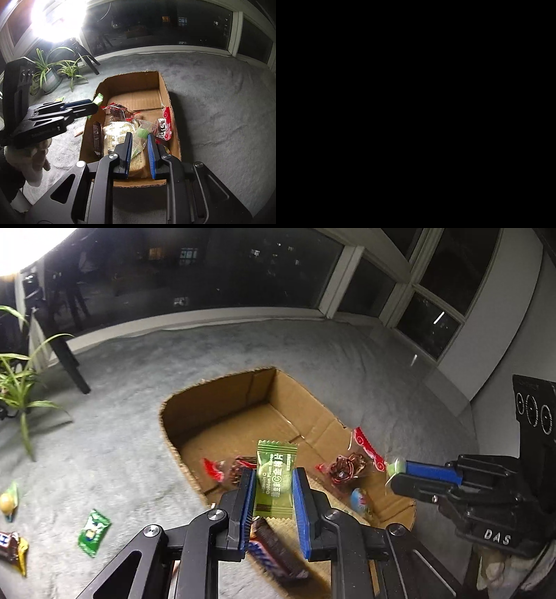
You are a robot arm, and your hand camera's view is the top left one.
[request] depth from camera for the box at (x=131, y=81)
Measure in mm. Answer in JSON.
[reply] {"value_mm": 296}
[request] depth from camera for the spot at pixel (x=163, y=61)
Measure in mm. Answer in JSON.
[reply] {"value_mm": 410}
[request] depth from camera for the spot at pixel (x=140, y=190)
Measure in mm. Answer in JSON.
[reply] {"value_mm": 163}
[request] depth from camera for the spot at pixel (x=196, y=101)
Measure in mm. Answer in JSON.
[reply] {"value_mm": 266}
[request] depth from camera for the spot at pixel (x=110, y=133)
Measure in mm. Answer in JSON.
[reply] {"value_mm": 199}
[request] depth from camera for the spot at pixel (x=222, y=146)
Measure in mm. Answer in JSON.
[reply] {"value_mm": 179}
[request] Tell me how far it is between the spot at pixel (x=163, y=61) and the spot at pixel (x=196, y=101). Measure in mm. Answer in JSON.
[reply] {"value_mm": 238}
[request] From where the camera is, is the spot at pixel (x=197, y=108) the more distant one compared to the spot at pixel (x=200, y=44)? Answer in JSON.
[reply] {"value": false}
